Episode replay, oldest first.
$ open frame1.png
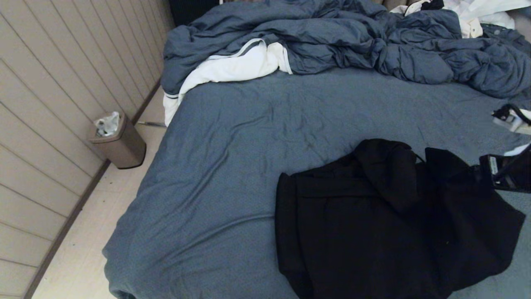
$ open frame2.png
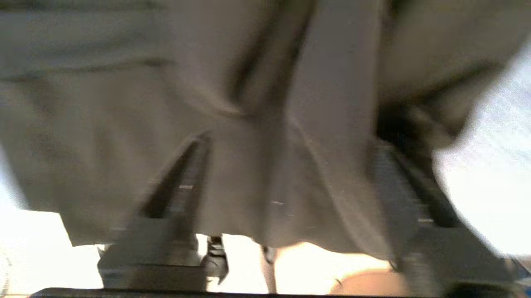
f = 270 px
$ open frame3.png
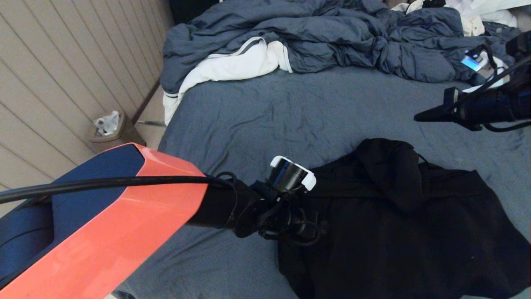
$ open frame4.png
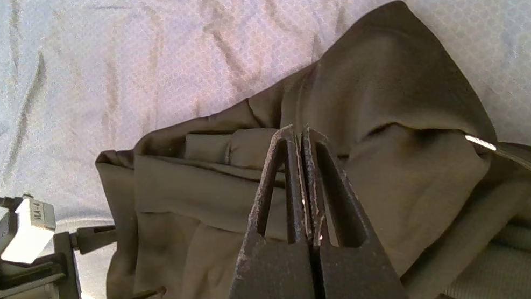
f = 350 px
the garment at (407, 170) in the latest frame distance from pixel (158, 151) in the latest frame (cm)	27.7
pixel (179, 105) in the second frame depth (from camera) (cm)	26.6
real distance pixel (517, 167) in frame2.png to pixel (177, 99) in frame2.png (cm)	39.6
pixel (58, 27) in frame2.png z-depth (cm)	24.5
